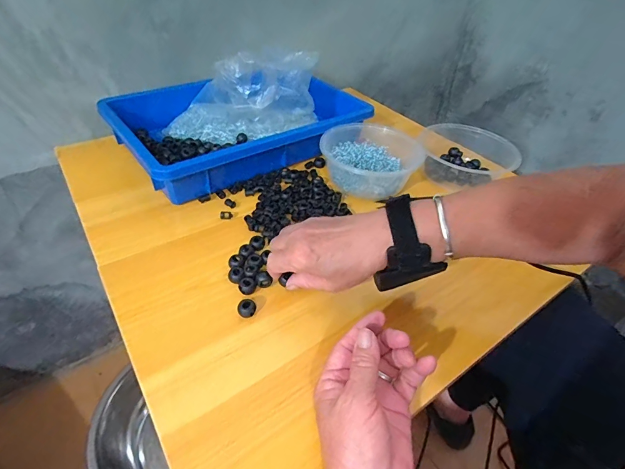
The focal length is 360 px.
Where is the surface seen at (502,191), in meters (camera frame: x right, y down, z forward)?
(0.154, -0.035, 0.292)

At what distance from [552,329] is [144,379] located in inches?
18.40

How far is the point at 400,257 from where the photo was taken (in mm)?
305

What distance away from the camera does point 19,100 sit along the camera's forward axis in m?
0.506

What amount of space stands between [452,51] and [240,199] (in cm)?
80.6

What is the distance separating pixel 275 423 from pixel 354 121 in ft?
1.445

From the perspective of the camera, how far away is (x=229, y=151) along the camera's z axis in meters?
0.464

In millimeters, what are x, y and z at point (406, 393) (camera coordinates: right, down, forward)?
(73, 123, 281)

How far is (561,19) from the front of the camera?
798 millimetres

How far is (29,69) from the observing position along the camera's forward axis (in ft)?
1.615

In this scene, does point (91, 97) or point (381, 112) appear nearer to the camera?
point (91, 97)

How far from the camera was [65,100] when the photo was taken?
53.6 cm

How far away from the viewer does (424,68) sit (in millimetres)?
1011

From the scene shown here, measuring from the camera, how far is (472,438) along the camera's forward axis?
728 mm

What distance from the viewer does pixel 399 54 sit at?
95.7cm

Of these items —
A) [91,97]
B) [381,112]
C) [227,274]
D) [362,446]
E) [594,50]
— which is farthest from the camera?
[594,50]

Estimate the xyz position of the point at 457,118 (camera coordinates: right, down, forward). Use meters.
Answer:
(0.433, -0.347, 1.082)

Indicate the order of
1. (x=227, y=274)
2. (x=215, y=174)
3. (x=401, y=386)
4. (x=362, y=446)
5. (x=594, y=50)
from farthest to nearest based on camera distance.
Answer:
1. (x=594, y=50)
2. (x=215, y=174)
3. (x=227, y=274)
4. (x=401, y=386)
5. (x=362, y=446)

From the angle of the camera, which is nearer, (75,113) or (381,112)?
(75,113)

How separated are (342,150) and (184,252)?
0.270 m

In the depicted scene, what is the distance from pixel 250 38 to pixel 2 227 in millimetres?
505

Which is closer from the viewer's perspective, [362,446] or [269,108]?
[362,446]

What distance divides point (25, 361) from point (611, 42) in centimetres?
141.2
